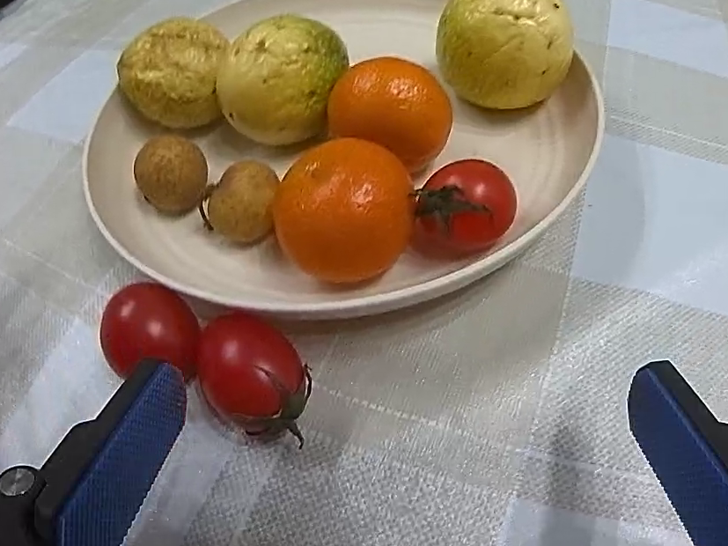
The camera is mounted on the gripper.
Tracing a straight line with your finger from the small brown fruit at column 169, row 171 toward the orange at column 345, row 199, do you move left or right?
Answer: right
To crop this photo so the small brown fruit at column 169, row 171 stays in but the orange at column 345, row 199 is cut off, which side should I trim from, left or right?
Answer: right
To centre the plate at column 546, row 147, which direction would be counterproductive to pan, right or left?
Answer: left
